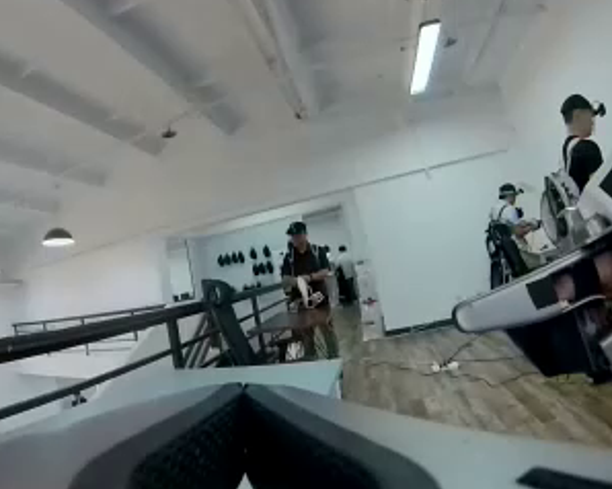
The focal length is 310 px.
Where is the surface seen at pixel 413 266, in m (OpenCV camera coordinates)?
(1.552, 0.310, 4.484)

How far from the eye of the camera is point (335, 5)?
2.753 metres

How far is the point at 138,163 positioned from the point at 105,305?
2723 mm

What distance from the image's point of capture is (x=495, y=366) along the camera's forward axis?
8.218 feet

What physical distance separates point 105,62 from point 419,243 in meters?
4.694

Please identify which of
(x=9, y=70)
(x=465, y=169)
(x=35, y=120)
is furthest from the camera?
(x=465, y=169)

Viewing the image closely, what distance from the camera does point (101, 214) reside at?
499.2cm

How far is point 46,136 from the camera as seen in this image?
11.063 feet

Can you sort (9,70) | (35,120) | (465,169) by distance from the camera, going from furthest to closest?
(465,169) > (35,120) > (9,70)

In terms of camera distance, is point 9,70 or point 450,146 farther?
point 450,146

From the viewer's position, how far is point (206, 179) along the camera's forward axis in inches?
192.70

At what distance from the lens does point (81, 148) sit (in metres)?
3.972

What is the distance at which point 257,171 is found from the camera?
4.815 m

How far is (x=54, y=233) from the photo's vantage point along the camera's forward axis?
12.495ft

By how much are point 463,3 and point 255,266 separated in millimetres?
5084

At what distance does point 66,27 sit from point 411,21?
369.3cm

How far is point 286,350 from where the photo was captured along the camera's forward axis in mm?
2289

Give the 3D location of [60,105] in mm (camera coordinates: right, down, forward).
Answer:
(-2983, -1753, 2893)

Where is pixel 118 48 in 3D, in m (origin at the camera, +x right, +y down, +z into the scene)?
(-1.928, -2.131, 2.571)

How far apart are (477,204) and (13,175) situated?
7.172 meters

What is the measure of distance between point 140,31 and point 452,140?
4.314 metres

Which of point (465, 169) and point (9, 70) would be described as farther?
point (465, 169)
